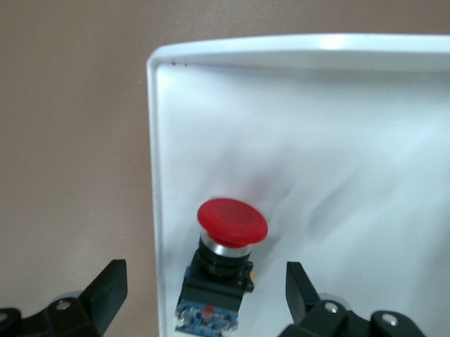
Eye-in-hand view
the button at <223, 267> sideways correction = 0.9 cm right
